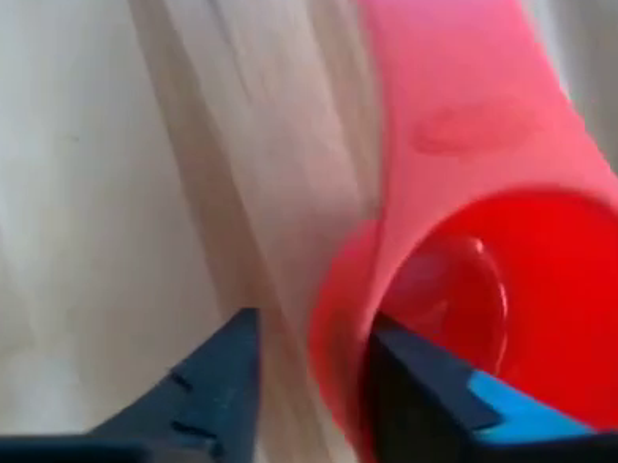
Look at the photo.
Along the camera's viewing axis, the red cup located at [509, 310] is 0.13 meters out.
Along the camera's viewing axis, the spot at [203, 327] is 0.13 meters out.
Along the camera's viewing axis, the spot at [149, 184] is 0.12 meters out.
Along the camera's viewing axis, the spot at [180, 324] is 0.12 meters out.
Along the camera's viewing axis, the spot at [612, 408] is 0.11 meters out.
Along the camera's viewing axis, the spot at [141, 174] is 0.12 meters out.
